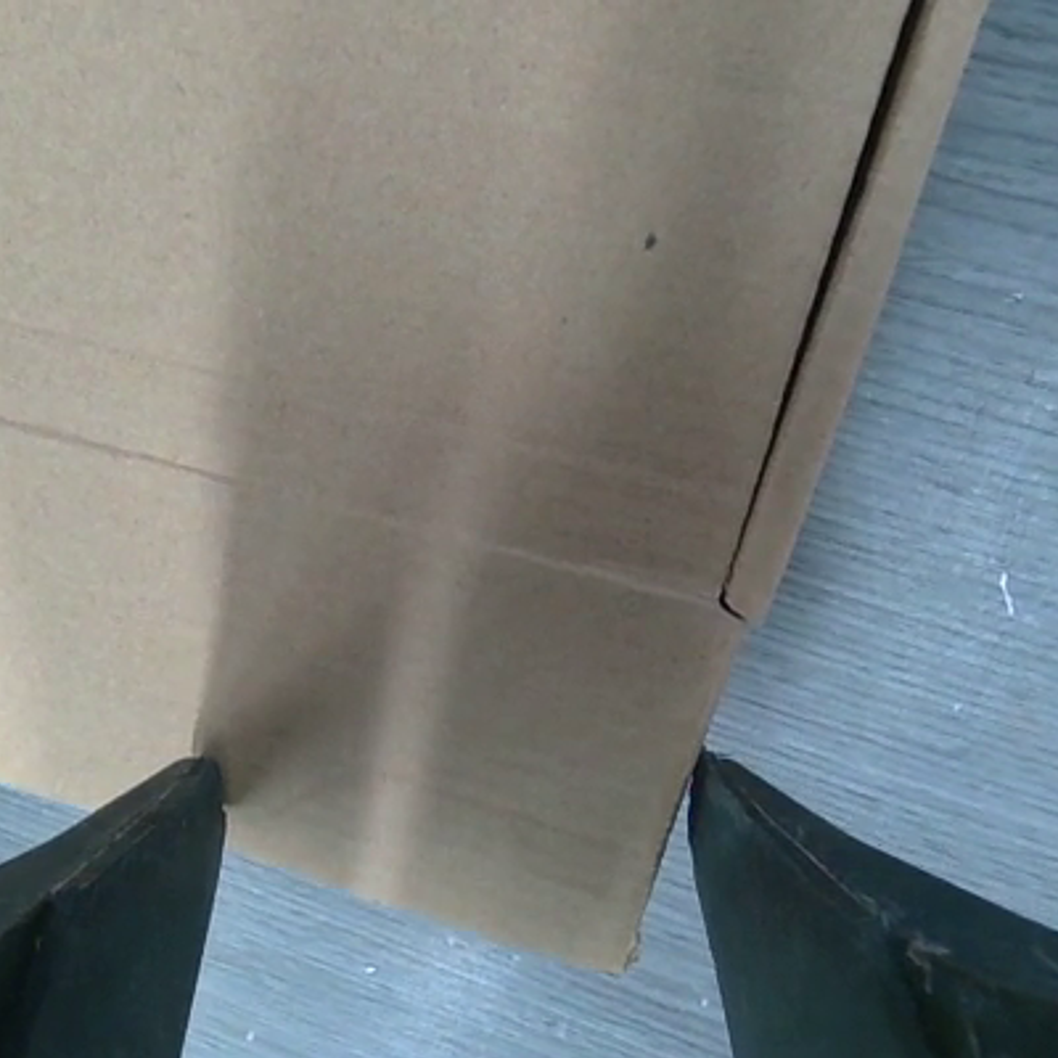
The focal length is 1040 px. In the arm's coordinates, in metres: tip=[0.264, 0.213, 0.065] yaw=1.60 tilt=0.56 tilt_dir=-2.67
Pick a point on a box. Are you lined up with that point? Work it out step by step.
Box: at (313, 395)
Where the gripper would land: (446, 771)
Error right in the picture ≈ -0.013 m
Error up in the picture ≈ 0.054 m
Picture right, in the arm's axes = (cos(yaw), sin(yaw)) = (cos(1.60), sin(1.60)) = (-0.029, 1.000)
Picture up, in the arm's axes = (-sin(yaw), cos(yaw)) = (-1.000, -0.029)
Move = error right × picture right + error up × picture up = -0.013 × (-0.029, 1.000) + 0.054 × (-1.000, -0.029) = (-0.054, -0.015) m
New position = tip + move = (0.264, 0.213) + (-0.054, -0.015) = (0.210, 0.198) m
Distance to move = √((-0.054)² + (-0.015)²) = 0.056 m
Lined up (within 0.02 m)? 0.056 ≥ 0.02, so no
